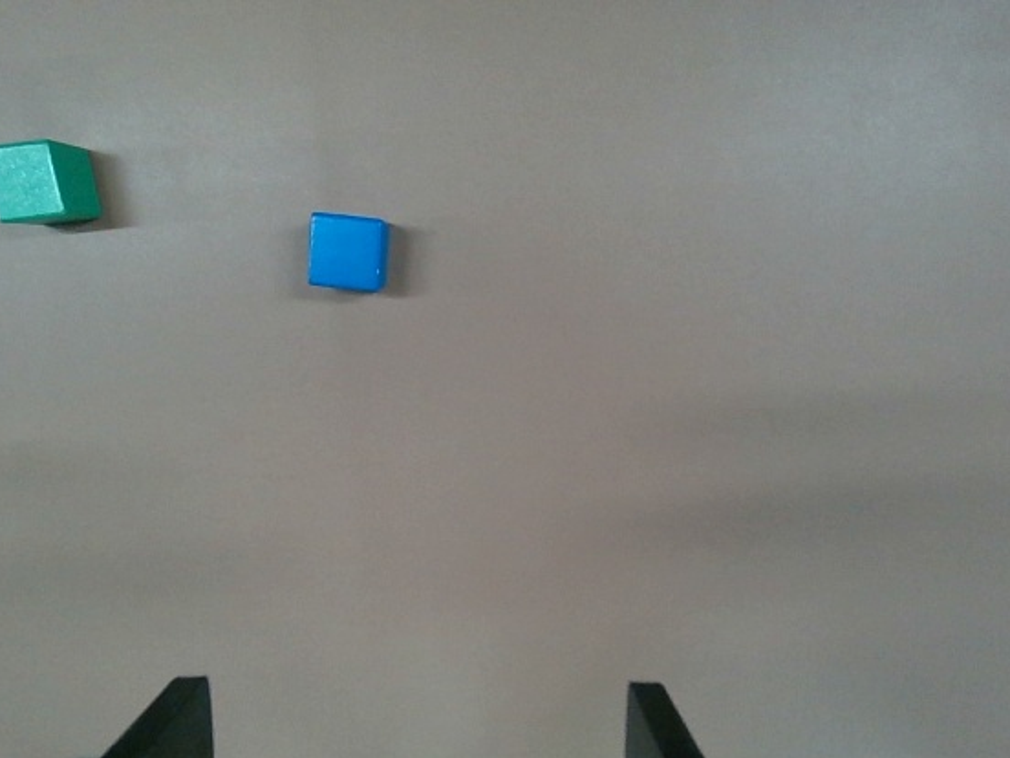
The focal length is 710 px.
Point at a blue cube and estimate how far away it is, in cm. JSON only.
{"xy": [350, 253], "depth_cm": 49.0}
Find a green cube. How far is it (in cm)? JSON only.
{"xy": [41, 180], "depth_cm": 48.0}
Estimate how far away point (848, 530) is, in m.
0.585
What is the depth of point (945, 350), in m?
0.547
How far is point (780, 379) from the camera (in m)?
0.555
